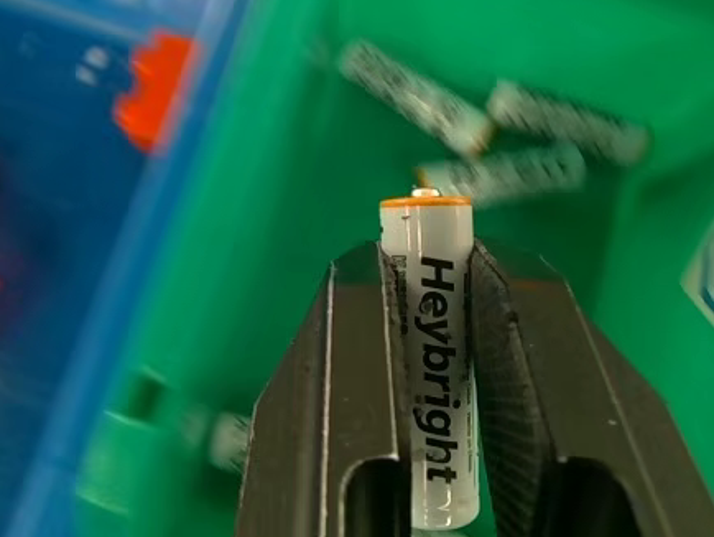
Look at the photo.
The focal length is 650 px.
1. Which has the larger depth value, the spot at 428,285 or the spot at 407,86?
the spot at 407,86
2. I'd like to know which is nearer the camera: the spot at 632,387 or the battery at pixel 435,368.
the spot at 632,387
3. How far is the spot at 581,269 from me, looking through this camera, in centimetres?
19.4 centimetres
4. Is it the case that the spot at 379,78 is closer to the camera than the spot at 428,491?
no
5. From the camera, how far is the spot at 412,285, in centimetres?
9.1 centimetres
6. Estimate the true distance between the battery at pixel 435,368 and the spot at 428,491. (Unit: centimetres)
1.7 centimetres
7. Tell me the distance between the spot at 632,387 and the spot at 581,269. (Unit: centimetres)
13.5 centimetres
